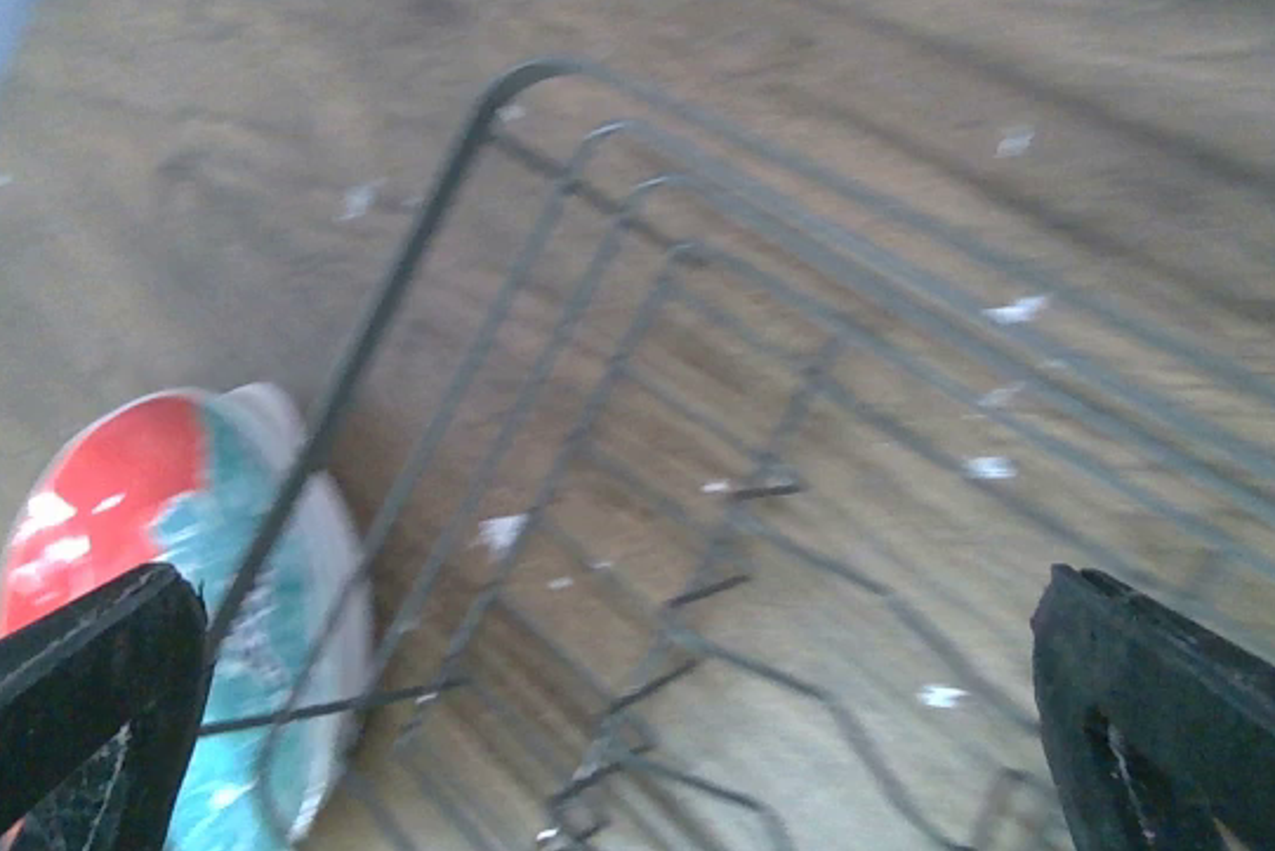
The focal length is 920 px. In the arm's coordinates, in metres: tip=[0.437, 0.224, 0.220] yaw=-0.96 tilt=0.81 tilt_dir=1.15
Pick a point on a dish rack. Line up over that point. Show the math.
Dish rack: at (722, 453)
Going straight down, the gripper lands at: (945, 549)
Offset right in the image ≈ -0.068 m
Offset up in the image ≈ 0.030 m
Image right, in the arm's axes = (cos(yaw), sin(yaw)) = (cos(-0.96), sin(-0.96)) = (0.574, -0.819)
Image up, in the arm's axes = (-sin(yaw), cos(yaw)) = (0.819, 0.574)
Move = offset right × image right + offset up × image up = -0.068 × (0.574, -0.819) + 0.030 × (0.819, 0.574) = (-0.014, 0.073) m
Goal = tip + move = (0.437, 0.224) + (-0.014, 0.073) = (0.423, 0.297) m
Length of the move = √((-0.014)² + 0.073²) = 0.074 m
Lined up already (within 0.02 m)? 0.074 ≥ 0.02, so no
